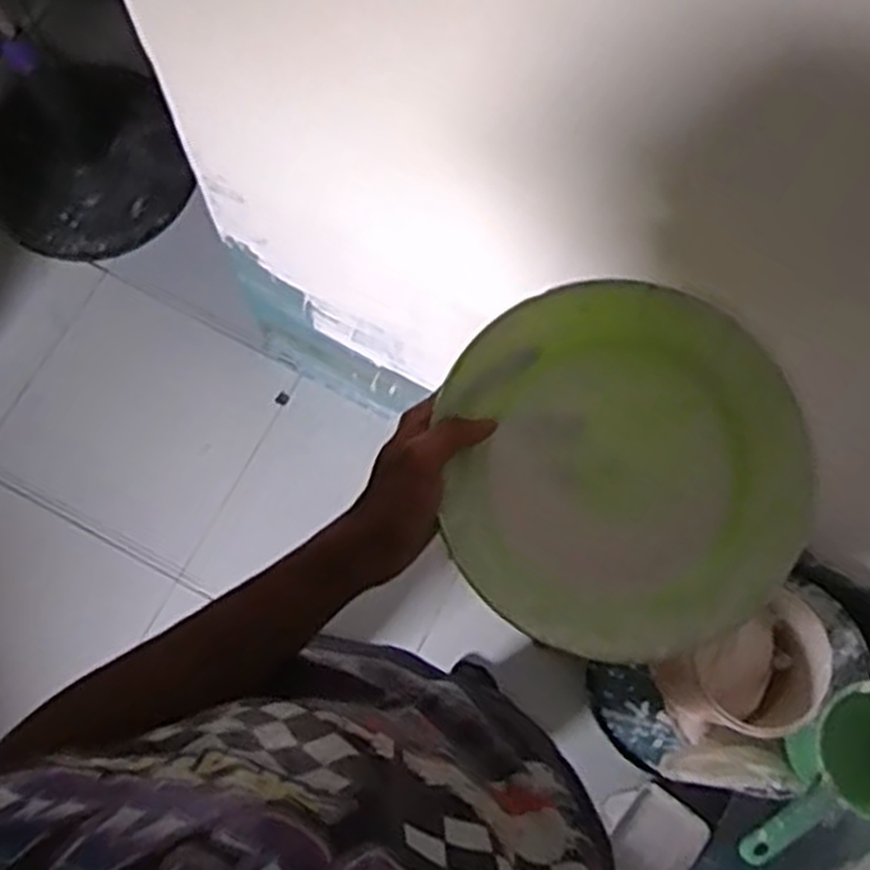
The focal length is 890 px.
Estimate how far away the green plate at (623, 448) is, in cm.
52.7
